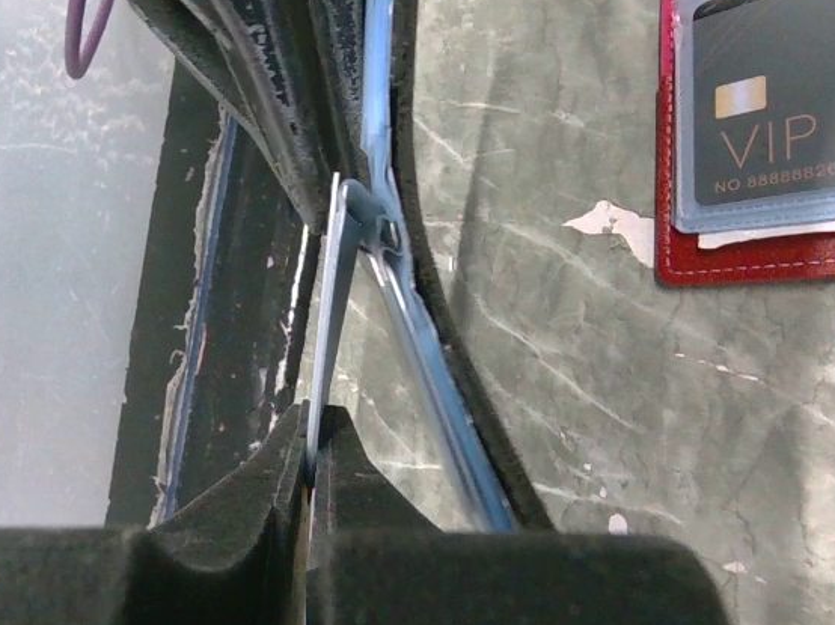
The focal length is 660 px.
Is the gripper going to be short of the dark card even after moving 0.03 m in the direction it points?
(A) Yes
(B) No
A
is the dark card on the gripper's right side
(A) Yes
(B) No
A
